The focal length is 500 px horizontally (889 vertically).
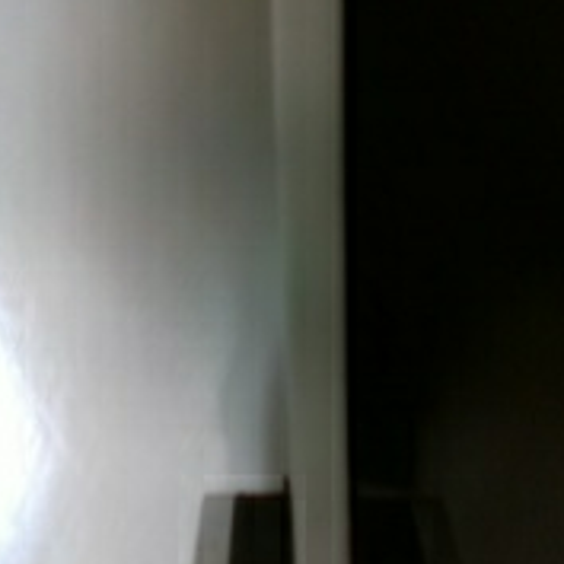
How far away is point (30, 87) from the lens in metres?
0.076

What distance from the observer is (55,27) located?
0.242 feet

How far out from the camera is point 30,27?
0.074 meters

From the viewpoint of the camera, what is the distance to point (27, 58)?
2.94 inches
